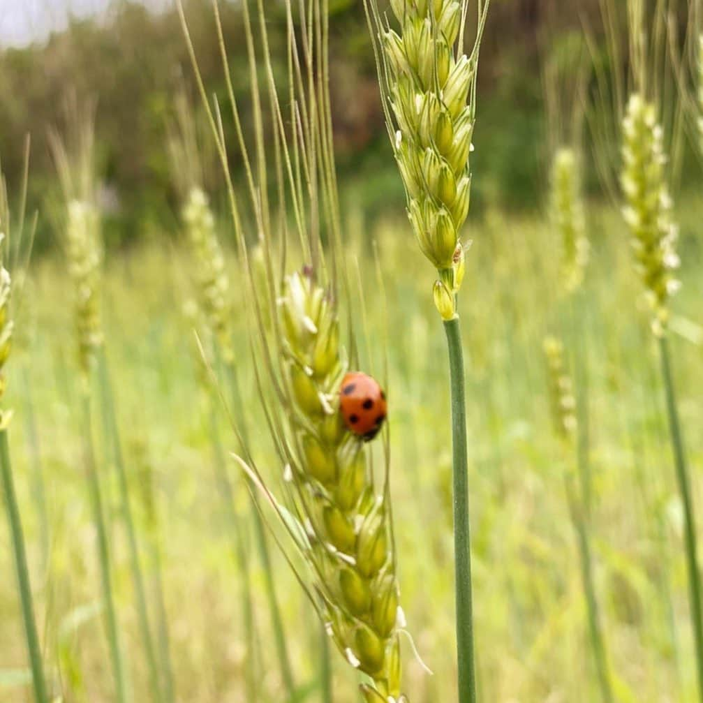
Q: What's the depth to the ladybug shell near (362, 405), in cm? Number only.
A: 14
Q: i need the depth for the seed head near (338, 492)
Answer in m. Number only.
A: 0.14
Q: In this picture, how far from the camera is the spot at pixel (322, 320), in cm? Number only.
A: 14
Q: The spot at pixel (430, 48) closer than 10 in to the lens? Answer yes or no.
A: Yes.
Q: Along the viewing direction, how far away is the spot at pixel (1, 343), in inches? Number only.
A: 6
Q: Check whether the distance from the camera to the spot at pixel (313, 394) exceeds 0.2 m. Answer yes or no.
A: No.
